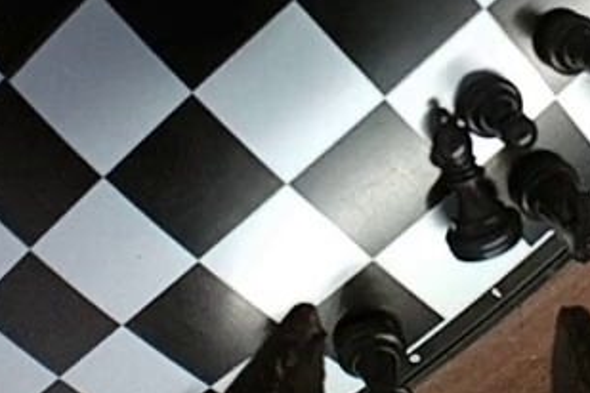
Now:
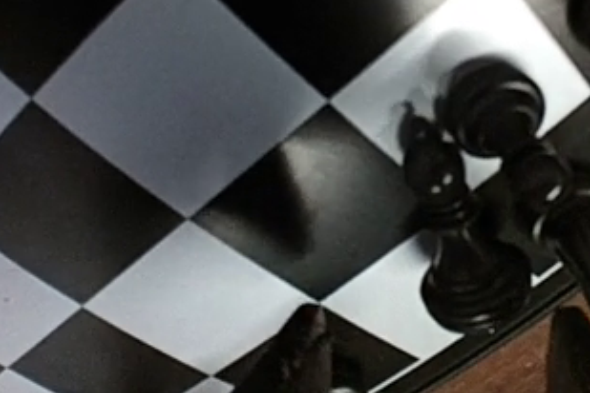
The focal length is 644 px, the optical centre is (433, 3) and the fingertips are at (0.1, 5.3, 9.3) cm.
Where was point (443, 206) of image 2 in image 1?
[459, 167]
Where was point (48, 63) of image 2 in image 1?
[206, 69]
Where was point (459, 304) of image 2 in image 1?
[473, 237]
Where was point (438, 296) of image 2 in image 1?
[458, 236]
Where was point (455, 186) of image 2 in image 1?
[466, 154]
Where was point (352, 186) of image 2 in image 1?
[398, 161]
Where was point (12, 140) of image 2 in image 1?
[173, 123]
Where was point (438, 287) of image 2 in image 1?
[458, 228]
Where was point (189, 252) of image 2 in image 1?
[287, 212]
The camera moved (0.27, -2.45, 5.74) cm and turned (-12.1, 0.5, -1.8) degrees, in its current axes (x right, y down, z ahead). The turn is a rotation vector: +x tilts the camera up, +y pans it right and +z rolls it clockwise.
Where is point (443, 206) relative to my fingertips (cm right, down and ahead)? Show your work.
Match in image 1: (459, 167)
Lens distortion: small
Corrected for the turn = (459, 167) rotated by (12.1, -0.5, 1.8) degrees = (450, 28)
Parallax in y = 28 - 206 = -178 px
Pixels from centre = 28 - 3 = 25 px
Depth = (focal length · move down - pixels from centre · move ahead) / parallax = (644 · (-2.45) - 25 · 5.74) / (-178) = (-1577.8 - 143.5) / (-178) = -1721.3 / (-178) = 9.7 cm
Right of the camera ≈ 0.2 cm
Down from the camera ≈ 3.2 cm
From the fingertips = (right, down, depth) - fingertips = (0.2, 3.2, 9.7) - (0.1, 5.3, 9.3) = (0.1, -2.1, 0.4) cm
Between the fingers? no
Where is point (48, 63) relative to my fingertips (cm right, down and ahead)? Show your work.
Match in image 1: (206, 69)
Lens distortion: too large to triangulate
Estimated depth ≈ 7.9 cm
Right of the camera ≈ -5.4 cm
Down from the camera ≈ 0.8 cm
From the fingertips = (right, down, depth) - fingertips = (-5.4, 0.8, 7.9) - (0.1, 5.3, 9.3) = (-5.5, -4.5, -1.4) cm
Between the fingers? no
